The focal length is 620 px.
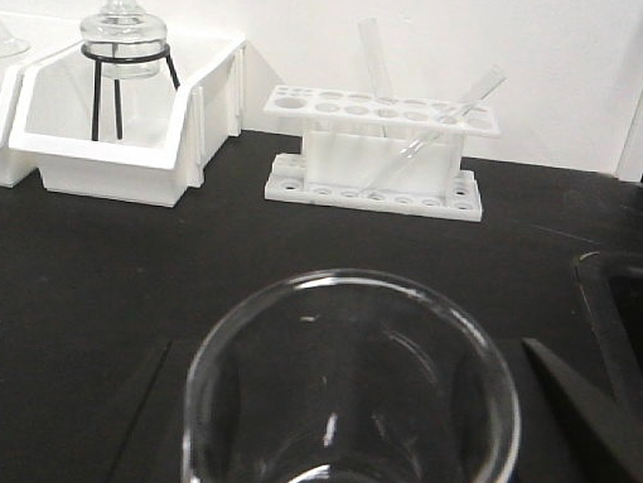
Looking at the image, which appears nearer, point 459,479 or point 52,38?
point 459,479

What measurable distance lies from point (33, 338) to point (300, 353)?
38.6 cm

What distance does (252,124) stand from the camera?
77.4 centimetres

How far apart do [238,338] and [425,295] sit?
0.115 feet

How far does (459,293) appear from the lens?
520 mm

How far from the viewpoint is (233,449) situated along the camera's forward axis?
11.0 centimetres

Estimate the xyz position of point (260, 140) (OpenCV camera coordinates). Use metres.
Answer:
(-0.074, -0.121, 0.751)

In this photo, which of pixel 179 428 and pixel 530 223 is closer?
pixel 179 428

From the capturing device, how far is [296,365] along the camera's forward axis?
0.406 ft

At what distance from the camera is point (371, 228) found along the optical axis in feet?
1.959

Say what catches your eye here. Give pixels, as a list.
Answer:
- beaker (348, 415)

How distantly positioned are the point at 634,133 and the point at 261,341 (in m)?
0.699

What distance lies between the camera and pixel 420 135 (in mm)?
602

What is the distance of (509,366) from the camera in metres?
0.105

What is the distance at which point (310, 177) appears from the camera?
644 mm

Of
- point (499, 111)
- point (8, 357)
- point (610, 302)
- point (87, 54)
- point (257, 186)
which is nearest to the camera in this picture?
point (8, 357)

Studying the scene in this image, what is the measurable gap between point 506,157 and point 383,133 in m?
0.210

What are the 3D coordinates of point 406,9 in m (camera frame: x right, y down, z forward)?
(0.092, -0.253, 0.672)
